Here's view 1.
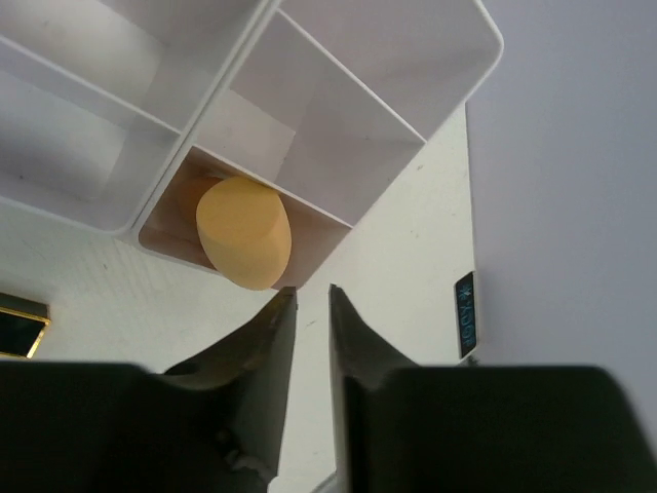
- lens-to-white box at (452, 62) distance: 7 in
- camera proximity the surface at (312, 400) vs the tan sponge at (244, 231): the tan sponge at (244, 231)
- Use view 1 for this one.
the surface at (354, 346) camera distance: 4 in
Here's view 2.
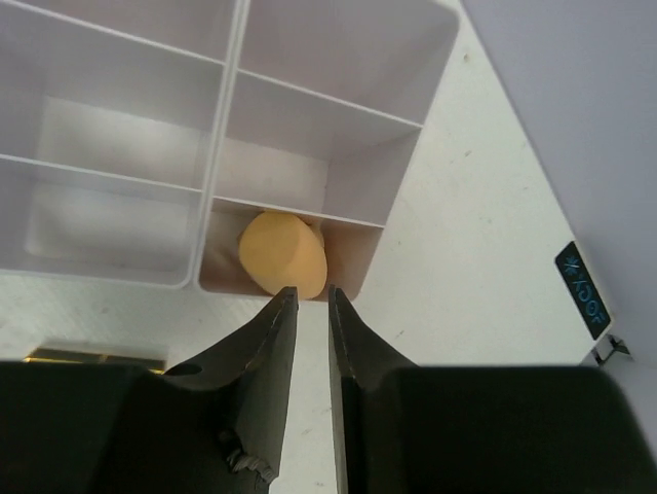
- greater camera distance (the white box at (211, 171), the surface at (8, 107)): the surface at (8, 107)
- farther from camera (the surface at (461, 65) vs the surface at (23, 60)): the surface at (461, 65)
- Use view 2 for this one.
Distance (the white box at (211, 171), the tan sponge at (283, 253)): 2 in
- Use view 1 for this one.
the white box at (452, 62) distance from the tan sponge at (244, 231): 5 in
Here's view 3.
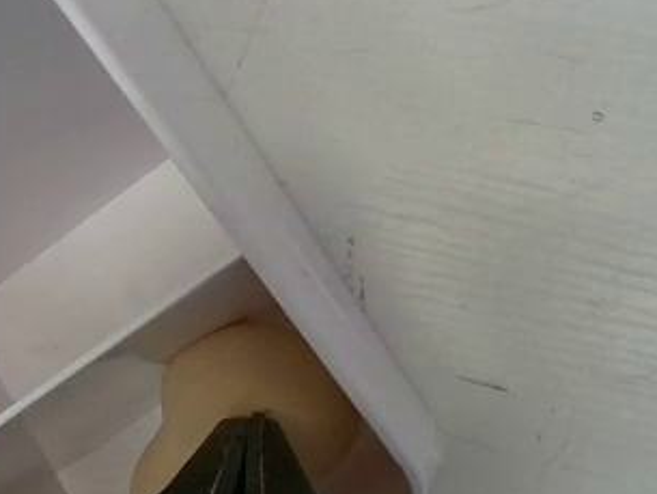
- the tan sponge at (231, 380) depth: 6 in
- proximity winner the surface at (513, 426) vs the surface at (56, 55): the surface at (56, 55)
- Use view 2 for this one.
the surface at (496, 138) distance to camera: 14 in
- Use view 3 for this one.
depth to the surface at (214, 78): 8 in
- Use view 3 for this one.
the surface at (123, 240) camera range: 8 in
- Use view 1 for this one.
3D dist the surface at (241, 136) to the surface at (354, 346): 8 in
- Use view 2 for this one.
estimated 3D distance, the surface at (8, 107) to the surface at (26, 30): 4 in
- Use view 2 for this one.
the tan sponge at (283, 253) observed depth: 8 in
